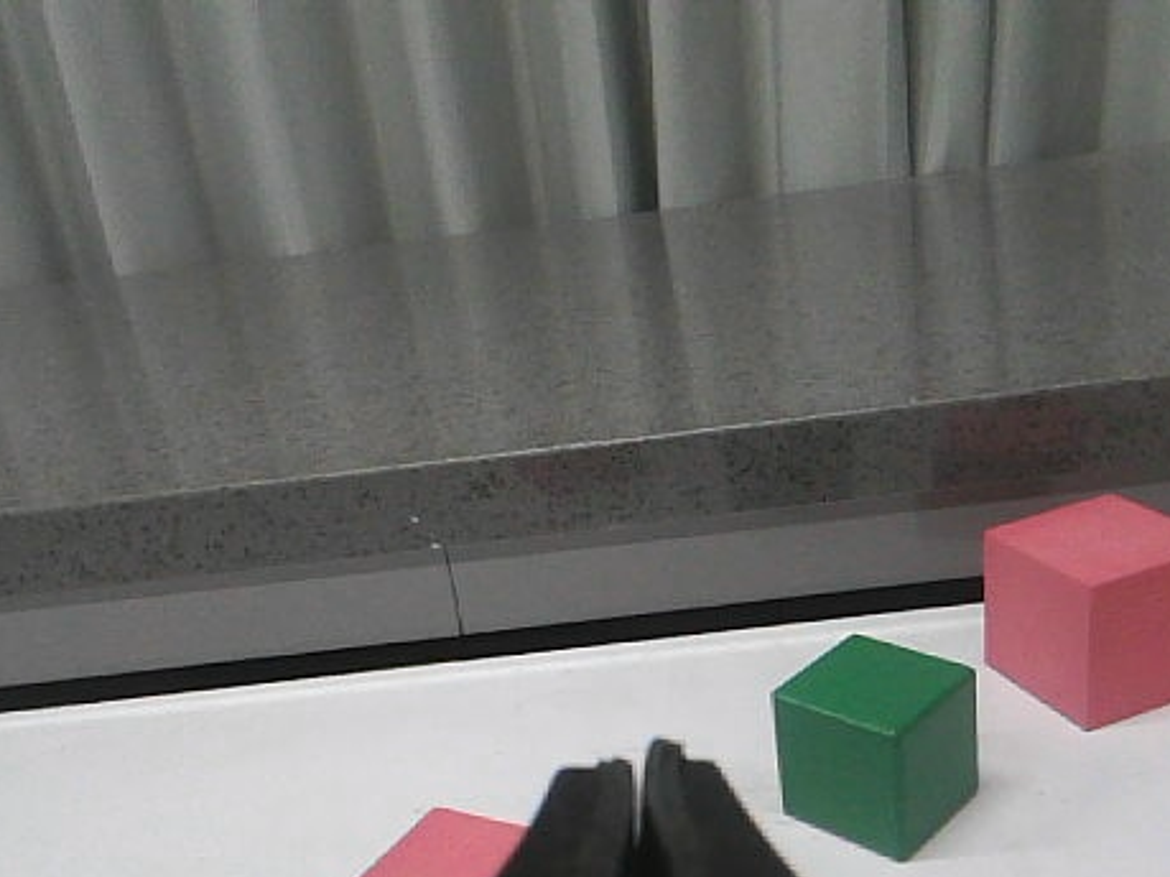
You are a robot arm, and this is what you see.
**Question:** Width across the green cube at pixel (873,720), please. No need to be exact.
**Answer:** 6 centimeters

